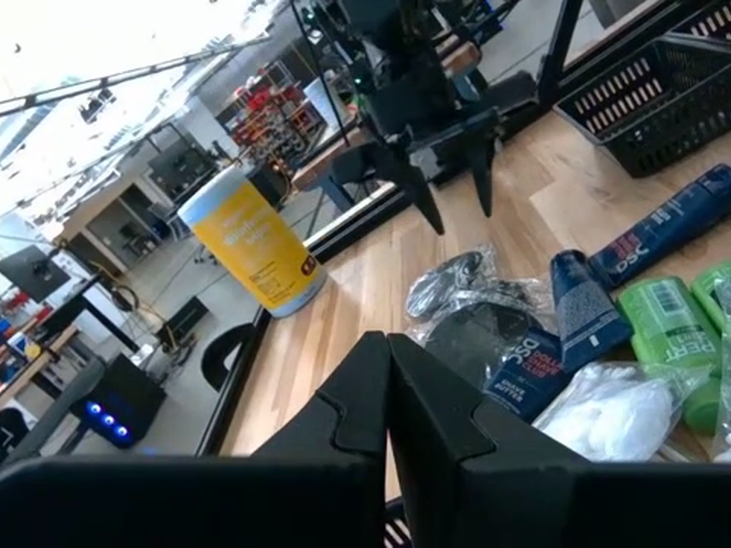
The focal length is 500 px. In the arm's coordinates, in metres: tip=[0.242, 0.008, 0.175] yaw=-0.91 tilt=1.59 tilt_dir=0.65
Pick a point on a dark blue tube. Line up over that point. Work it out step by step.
Dark blue tube: at (718, 192)
Spot straight below the gripper: below the picture
Gap right in the picture ≈ 0.185 m
Gap up in the picture ≈ 0.217 m
Picture right, in the arm's axes = (cos(yaw), sin(yaw)) = (cos(-0.91), sin(-0.91)) = (0.614, -0.790)
Picture up, in the arm's axes = (-sin(yaw), cos(yaw)) = (0.790, 0.614)
Move = gap right · picture right + gap up · picture up = 0.185 · (0.614, -0.790) + 0.217 · (0.790, 0.614) = (0.285, -0.013) m
New position = tip + move = (0.242, 0.008) + (0.285, -0.013) = (0.527, -0.005) m
Length of the move = √(0.285² + (-0.013)²) = 0.285 m
Already lined up (within 0.02 m)? 0.285 ≥ 0.02, so no
